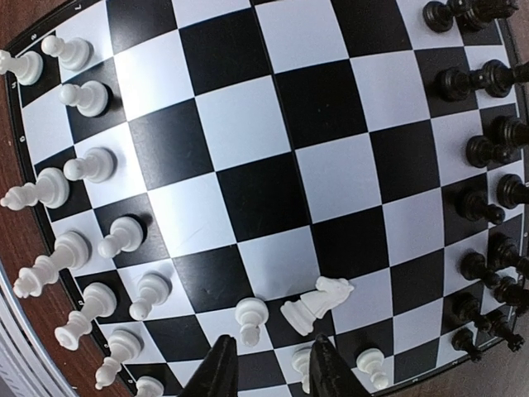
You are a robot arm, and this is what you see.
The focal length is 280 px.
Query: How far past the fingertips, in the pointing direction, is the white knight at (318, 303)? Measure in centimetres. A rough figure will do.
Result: 2
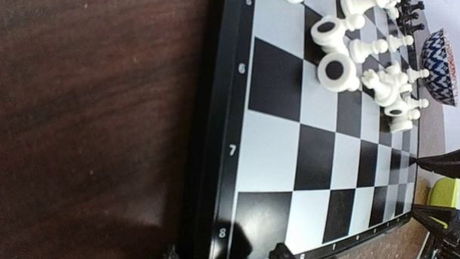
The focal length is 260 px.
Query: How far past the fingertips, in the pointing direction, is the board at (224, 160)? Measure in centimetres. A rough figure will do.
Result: 2
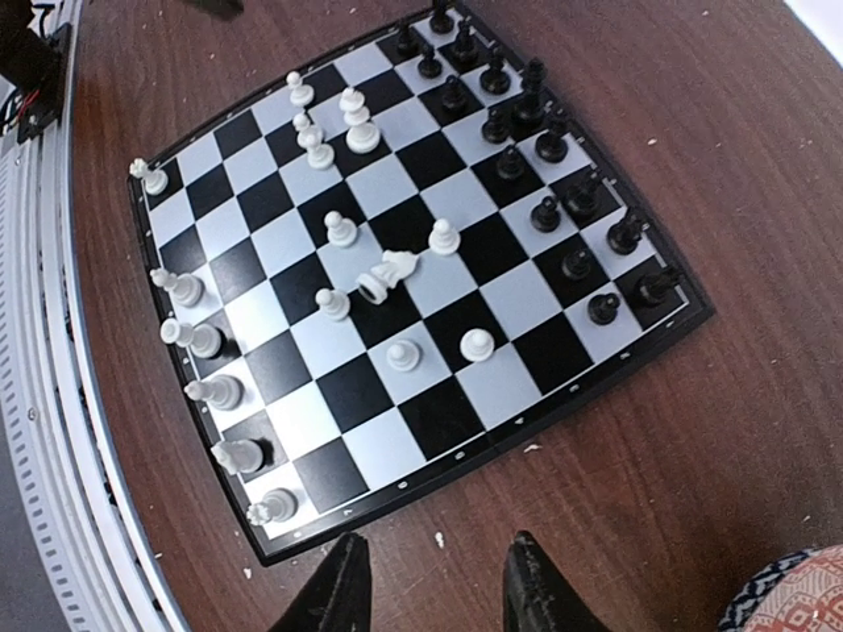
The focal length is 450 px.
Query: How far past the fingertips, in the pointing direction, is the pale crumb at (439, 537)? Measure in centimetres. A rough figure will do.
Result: 9
